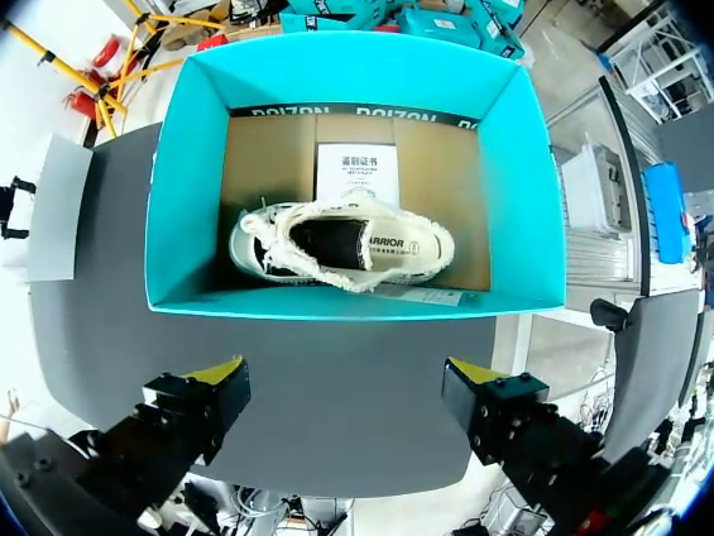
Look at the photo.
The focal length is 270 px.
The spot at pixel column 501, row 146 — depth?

29.6 cm

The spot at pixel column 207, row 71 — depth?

22.5 cm

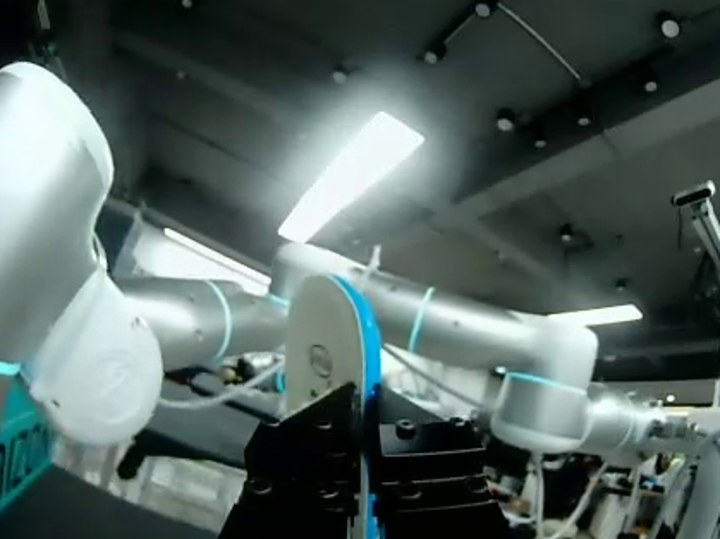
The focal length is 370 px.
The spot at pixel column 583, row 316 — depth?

330.0 cm

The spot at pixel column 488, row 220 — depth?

290.5 cm

